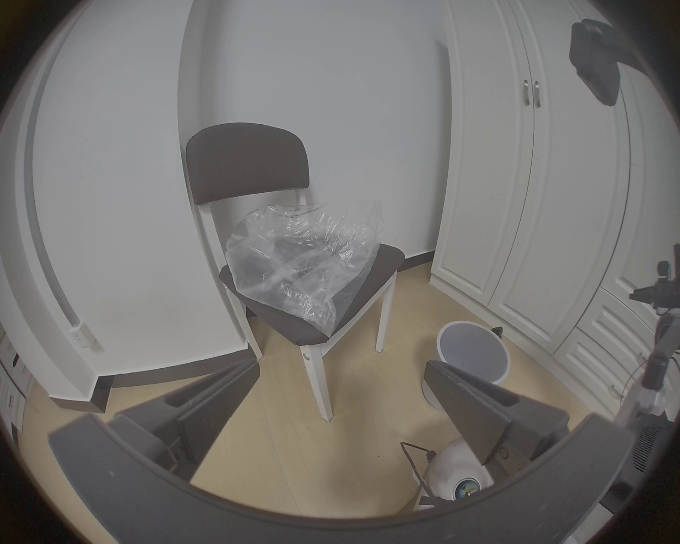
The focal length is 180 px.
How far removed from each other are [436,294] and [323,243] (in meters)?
0.896

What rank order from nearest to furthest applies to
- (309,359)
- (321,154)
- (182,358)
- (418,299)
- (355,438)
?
1. (309,359)
2. (355,438)
3. (182,358)
4. (321,154)
5. (418,299)

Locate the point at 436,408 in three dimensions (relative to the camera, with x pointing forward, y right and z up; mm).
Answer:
(476, 324, -457)

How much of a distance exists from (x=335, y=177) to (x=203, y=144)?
0.554 m

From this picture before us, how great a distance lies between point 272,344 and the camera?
73.9 centimetres

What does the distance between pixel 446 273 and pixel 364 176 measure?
692 mm

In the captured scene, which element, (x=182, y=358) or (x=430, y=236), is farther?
(x=430, y=236)

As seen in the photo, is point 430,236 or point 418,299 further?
point 430,236

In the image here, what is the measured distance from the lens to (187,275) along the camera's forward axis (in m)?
0.420

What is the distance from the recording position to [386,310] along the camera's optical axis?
58.7cm

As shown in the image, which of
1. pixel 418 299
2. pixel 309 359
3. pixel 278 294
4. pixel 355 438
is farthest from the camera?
pixel 418 299

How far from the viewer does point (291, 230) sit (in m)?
0.404

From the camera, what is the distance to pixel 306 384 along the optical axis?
0.589 meters

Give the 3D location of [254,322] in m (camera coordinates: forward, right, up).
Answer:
(0.860, -0.431, -0.255)

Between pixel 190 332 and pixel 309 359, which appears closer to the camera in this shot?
pixel 309 359

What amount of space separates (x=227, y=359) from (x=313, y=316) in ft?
1.973

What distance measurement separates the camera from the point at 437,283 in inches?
41.36

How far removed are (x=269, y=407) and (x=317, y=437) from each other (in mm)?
191

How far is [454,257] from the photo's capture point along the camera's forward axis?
883 millimetres

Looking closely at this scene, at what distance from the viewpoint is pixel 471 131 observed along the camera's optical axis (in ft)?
1.887

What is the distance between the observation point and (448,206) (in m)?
0.838

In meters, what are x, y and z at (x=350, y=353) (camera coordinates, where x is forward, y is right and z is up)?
(0.703, 0.046, -0.329)

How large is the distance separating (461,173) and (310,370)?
99.7 cm
